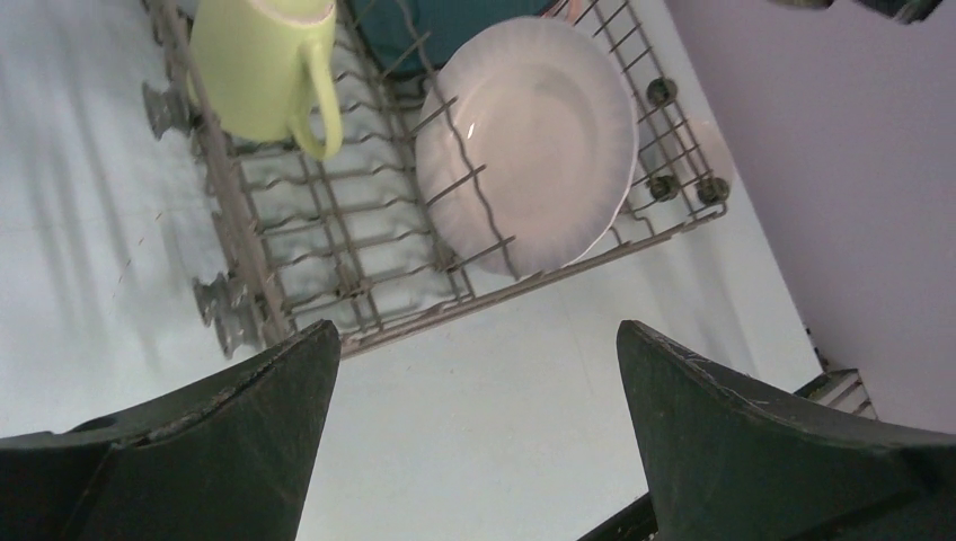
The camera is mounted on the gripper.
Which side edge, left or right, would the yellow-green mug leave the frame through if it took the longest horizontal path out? Right
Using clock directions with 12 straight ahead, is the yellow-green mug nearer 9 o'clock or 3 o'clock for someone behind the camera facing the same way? 9 o'clock
